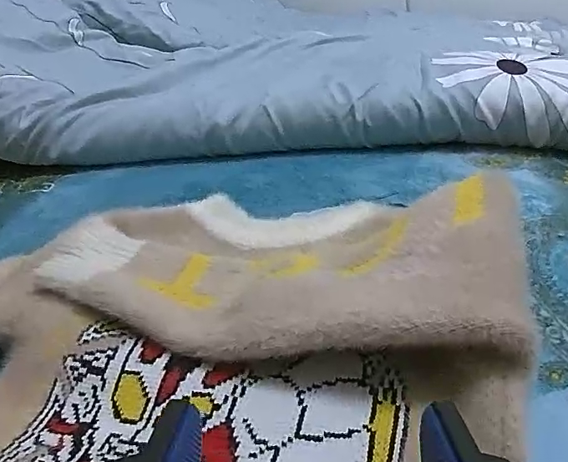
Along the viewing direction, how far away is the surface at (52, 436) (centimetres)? That's 23.3 centimetres.
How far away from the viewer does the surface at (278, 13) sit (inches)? It's roughly 54.8 inches from the lens.
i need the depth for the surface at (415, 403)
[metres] Depth: 0.225 metres.
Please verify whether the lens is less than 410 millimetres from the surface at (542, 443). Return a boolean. true
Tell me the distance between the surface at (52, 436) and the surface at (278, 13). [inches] I'd say 54.2 inches.
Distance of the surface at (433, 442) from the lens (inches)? Estimated at 4.1 inches.
